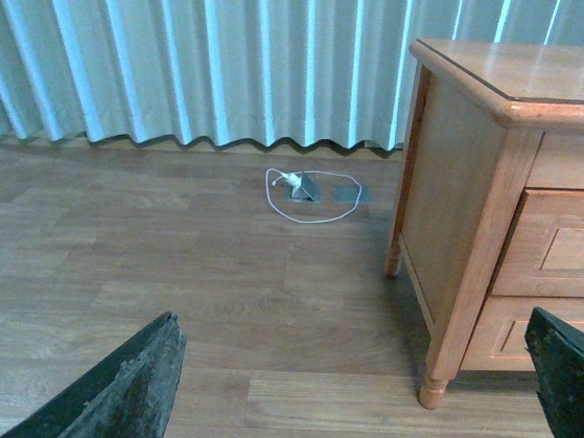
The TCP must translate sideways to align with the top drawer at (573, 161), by twenty-six centimetres right.
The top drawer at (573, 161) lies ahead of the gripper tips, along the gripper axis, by thirty-three centimetres.
